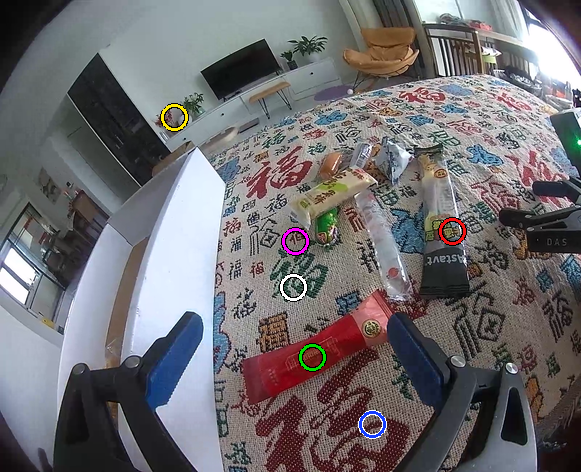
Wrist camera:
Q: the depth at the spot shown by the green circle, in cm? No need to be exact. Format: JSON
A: {"answer_cm": 15}
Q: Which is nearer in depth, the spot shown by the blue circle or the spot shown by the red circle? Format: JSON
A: {"answer": "spot shown by the blue circle"}
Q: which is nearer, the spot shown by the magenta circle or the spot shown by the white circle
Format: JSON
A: {"answer": "spot shown by the white circle"}
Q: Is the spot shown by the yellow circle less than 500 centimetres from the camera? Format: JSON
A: {"answer": true}
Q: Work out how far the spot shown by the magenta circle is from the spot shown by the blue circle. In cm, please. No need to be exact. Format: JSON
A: {"answer_cm": 20}
